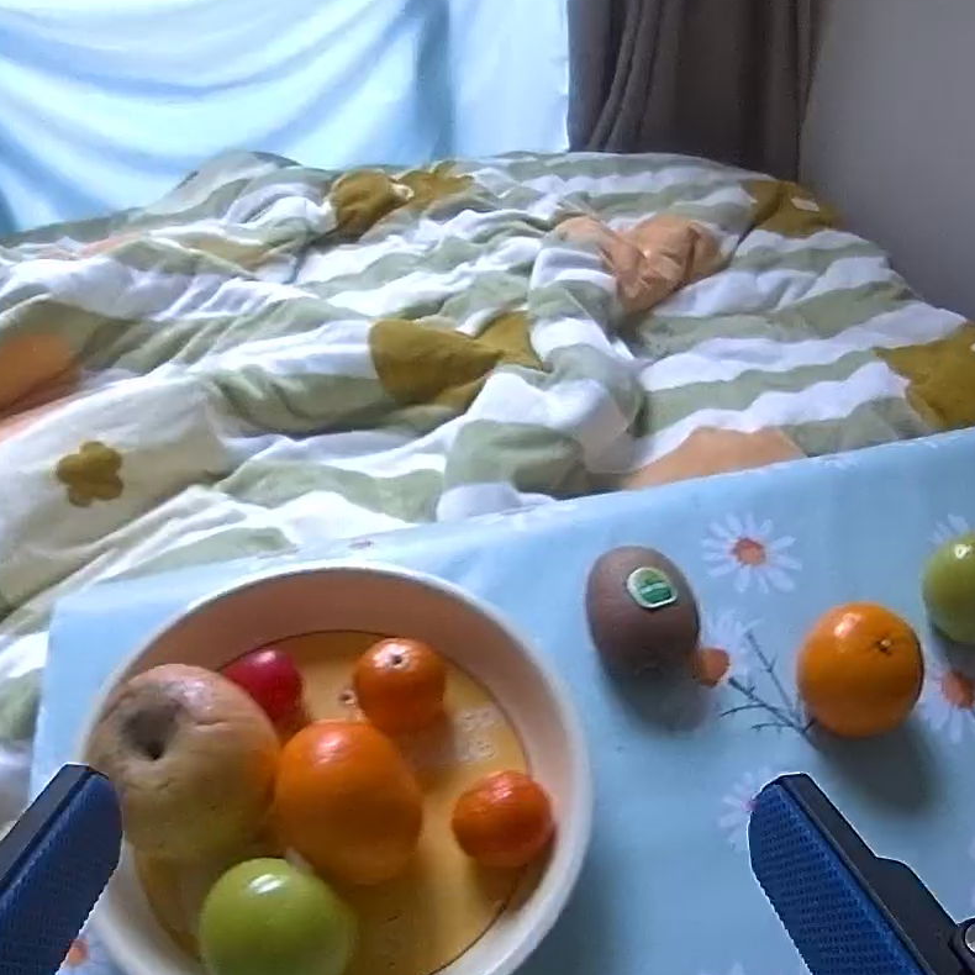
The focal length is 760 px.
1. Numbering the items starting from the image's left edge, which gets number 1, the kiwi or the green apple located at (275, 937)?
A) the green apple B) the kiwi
A)
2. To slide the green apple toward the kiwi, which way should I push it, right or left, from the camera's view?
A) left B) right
B)
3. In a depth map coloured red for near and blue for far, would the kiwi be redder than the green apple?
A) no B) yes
A)
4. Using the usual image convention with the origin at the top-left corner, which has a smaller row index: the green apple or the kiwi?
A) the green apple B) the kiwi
B)
